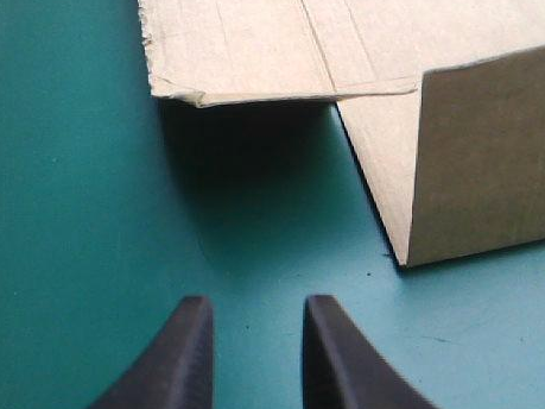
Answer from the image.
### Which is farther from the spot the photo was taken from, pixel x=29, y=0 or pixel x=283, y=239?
Pixel x=29, y=0 is deeper.

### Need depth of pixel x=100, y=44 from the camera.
Depth: 35.7 cm.

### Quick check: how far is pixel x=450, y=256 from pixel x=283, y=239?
Estimated: 7.4 cm.

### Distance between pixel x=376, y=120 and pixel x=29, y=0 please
The distance is about 24.9 cm.

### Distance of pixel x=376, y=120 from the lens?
Its depth is about 30.6 cm.

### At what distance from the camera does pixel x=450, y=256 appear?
Approximately 25.9 cm.

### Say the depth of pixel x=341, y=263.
Maybe 26.5 cm.

